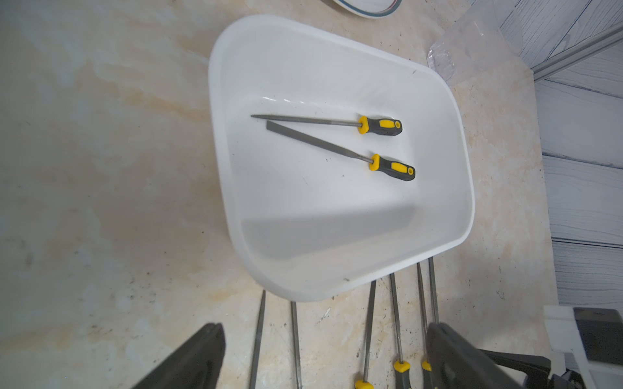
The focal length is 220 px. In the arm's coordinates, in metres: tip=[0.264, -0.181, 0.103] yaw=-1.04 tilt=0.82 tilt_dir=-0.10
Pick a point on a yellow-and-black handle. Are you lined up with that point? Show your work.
Yellow-and-black handle: pixel (379, 126)
Where the gripper would land if lowered vertically: (254, 286)
Offset right in the picture ≈ 0.122 m
Offset up in the picture ≈ 0.147 m
Picture right, in the arm's axes = (cos(yaw), sin(yaw)) = (cos(-1.04), sin(-1.04)) = (0.506, -0.862)
Picture up, in the arm's axes = (-sin(yaw), cos(yaw)) = (0.862, 0.506)
Move = offset right · picture right + offset up · picture up = 0.122 · (0.506, -0.862) + 0.147 · (0.862, 0.506) = (0.188, -0.031) m
Target = tip + move = (0.264, -0.181) + (0.188, -0.031) = (0.452, -0.212) m
Distance to move = √(0.188² + (-0.031)²) = 0.191 m
Lined up (within 0.02 m)? 0.191 ≥ 0.02, so no
